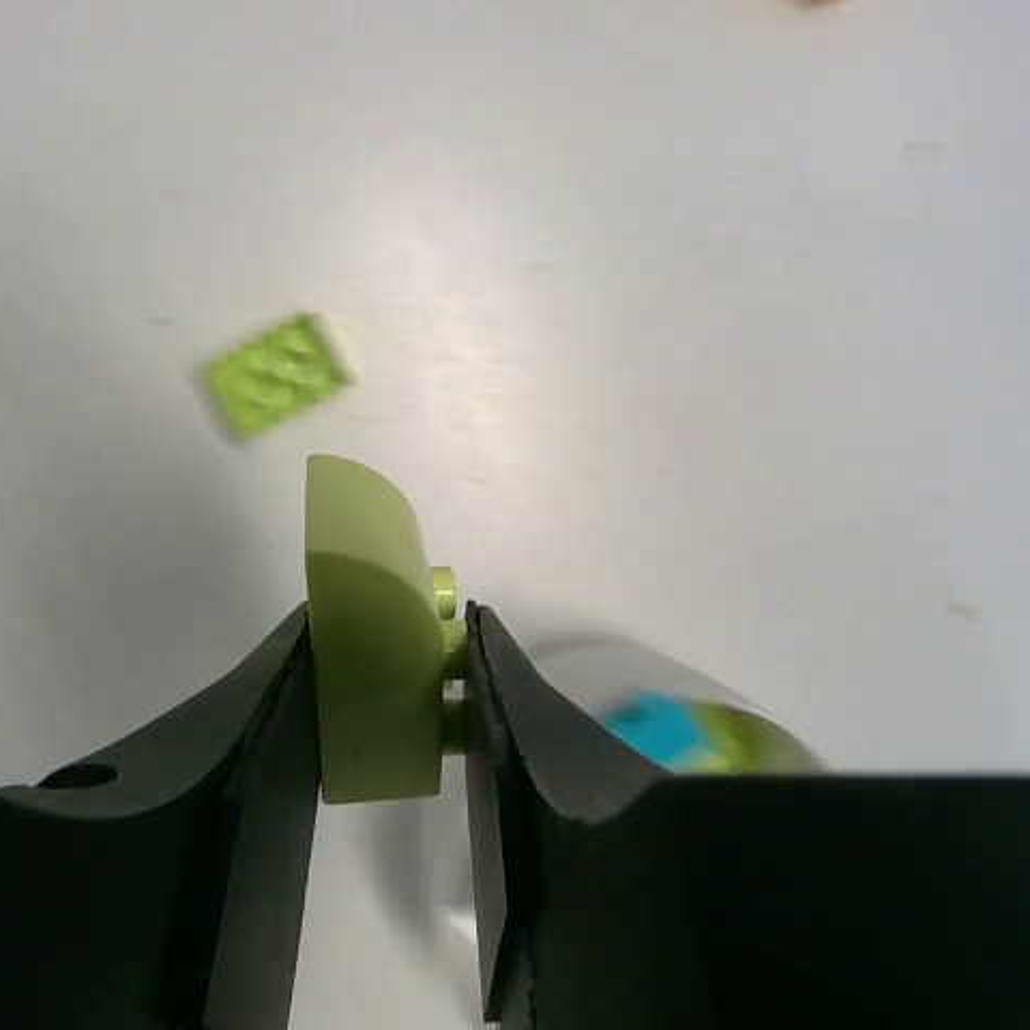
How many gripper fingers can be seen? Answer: Two fingers.
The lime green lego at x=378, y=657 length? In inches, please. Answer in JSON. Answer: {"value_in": 2.1}
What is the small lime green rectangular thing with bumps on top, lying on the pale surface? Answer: It is a toy building brick.
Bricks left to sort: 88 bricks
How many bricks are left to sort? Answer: There are 88 bricks left to sort.
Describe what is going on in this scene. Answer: A dark gripper is holding a green studded toy brick with a curved end above a pale surface. Another green brick lies on the surface, and a pale, rounded container at the lower right has blue and green pieces in it.
